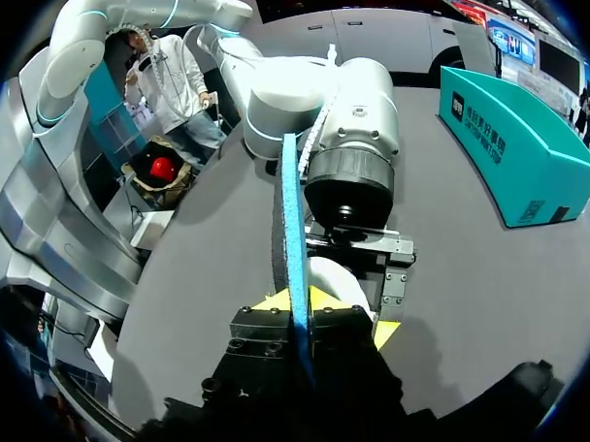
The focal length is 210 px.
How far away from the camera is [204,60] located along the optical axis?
1927 millimetres

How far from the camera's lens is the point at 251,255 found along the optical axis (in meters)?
0.28

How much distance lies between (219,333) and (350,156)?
0.788ft

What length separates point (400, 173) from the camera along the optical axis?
0.992 feet

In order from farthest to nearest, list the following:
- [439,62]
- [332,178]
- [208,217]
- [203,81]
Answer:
1. [439,62]
2. [203,81]
3. [208,217]
4. [332,178]

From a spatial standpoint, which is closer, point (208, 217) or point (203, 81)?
point (208, 217)

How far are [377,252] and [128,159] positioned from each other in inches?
85.96

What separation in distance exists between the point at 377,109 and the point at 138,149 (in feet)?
7.30

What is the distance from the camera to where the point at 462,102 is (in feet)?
0.83

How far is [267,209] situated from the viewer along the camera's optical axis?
32.8cm

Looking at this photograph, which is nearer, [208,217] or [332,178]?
[332,178]

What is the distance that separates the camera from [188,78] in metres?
0.99

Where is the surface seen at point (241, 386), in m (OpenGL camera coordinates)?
(-0.018, -0.055, -0.051)

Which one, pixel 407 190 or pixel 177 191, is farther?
pixel 177 191

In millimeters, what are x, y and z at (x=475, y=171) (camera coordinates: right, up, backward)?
(327, 87, -257)

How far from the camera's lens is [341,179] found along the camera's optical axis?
0.12 meters

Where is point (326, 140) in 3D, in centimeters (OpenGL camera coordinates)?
(3.4, 8.9, -21.2)

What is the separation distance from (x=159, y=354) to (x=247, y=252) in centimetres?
21.5

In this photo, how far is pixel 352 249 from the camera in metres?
0.17

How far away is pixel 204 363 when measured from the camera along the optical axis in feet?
0.63

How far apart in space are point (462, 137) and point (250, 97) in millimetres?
409

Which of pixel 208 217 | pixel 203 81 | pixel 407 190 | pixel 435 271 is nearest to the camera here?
pixel 435 271

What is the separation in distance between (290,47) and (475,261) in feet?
8.16
